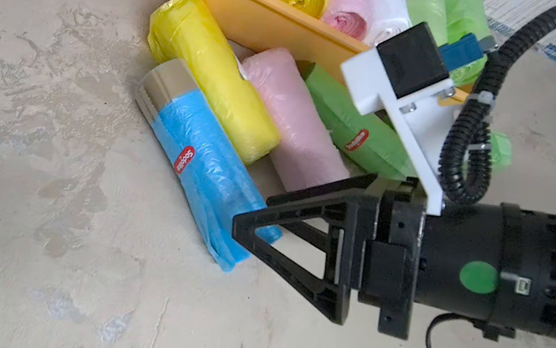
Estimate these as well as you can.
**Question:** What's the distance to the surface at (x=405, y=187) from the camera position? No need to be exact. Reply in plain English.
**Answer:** Its depth is about 0.24 m.

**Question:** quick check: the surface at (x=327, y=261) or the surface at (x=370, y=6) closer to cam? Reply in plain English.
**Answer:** Looks like the surface at (x=327, y=261).

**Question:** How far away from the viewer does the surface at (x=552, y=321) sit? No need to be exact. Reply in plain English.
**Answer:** Looks like 0.23 m.

